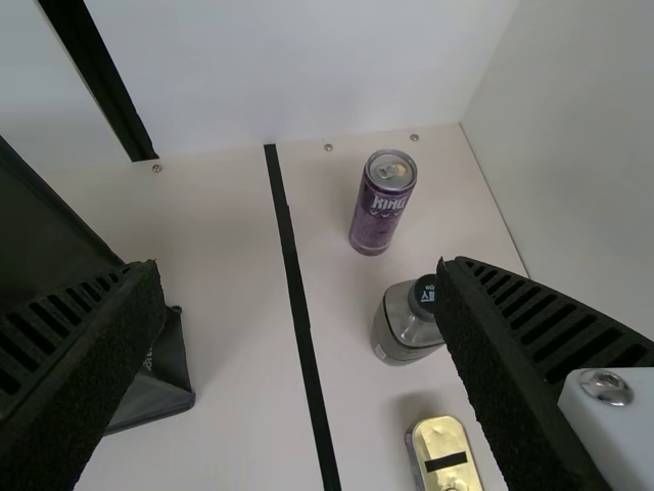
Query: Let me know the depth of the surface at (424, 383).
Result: Approximately 46.8 centimeters
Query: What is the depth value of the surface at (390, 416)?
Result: Approximately 45.0 centimeters
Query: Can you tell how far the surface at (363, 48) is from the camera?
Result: Approximately 49.7 centimeters
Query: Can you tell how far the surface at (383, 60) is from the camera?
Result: Approximately 51.9 centimeters
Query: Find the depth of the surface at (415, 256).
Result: Approximately 54.3 centimeters
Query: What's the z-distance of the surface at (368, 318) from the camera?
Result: Approximately 49.9 centimeters
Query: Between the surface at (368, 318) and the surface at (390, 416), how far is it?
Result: Approximately 11.5 centimeters
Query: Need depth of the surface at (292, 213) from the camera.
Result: Approximately 56.2 centimeters
